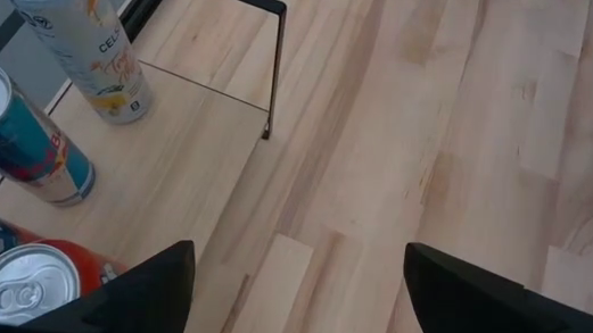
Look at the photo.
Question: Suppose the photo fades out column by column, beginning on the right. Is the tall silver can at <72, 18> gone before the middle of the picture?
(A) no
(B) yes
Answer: A

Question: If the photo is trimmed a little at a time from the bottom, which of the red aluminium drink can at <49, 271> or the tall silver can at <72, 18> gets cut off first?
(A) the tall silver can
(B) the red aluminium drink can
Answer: B

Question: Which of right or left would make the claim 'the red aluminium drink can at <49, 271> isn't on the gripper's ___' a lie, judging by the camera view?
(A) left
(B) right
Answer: A

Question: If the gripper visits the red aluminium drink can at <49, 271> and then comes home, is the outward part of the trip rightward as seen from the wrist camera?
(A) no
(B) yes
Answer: A

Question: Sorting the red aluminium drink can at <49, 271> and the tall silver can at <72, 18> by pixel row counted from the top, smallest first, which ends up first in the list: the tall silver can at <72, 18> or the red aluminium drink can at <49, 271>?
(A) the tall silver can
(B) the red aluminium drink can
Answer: A

